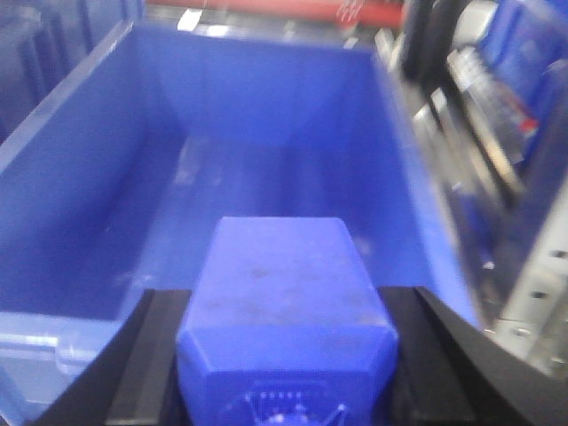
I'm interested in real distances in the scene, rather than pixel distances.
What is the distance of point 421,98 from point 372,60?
1.251 feet

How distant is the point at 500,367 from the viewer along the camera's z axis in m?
0.074

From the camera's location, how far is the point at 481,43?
105.4 cm

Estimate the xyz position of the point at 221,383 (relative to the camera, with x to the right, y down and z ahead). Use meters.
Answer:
(-0.010, 0.030, 0.071)

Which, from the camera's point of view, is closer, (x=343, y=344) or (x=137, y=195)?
(x=343, y=344)

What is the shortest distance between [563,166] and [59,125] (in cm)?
44.2

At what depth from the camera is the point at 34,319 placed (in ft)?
0.824

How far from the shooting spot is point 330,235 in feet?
0.365

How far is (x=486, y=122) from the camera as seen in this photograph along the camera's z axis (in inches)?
30.87

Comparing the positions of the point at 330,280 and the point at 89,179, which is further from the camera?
the point at 89,179

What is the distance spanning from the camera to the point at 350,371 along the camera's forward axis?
0.073m

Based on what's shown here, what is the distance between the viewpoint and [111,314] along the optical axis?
1.436 feet

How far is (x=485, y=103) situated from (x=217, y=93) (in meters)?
0.532

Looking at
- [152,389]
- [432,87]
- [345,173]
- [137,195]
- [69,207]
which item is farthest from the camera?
[432,87]

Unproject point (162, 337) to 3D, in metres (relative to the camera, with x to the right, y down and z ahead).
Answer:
(-0.024, 0.027, 0.086)

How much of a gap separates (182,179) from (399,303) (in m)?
0.538

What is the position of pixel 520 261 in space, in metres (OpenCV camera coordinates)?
(0.218, 0.058, 0.408)

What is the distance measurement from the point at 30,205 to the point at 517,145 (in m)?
0.717

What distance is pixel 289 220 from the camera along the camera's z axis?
0.402 feet

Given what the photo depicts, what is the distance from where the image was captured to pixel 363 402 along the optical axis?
0.245ft

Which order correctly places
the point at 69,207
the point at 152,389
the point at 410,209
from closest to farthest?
1. the point at 152,389
2. the point at 410,209
3. the point at 69,207

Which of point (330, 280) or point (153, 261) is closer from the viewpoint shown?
point (330, 280)

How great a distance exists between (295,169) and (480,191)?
0.290m
